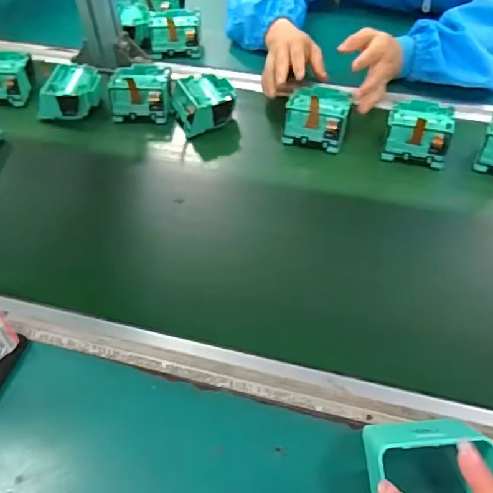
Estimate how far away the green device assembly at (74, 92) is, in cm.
67.0
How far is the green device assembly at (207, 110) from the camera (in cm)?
65.2
